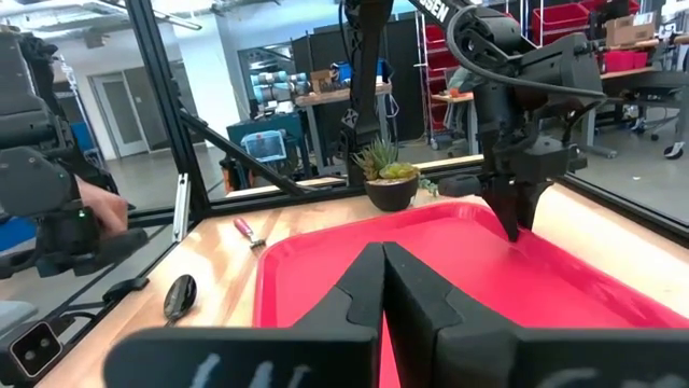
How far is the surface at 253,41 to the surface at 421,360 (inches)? 202.6 in
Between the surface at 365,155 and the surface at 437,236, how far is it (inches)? 8.6 in
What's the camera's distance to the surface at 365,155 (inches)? 25.7 in
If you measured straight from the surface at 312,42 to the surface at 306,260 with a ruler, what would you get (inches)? 118.2 in
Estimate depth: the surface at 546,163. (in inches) 14.9 in
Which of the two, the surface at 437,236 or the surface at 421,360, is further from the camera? the surface at 437,236
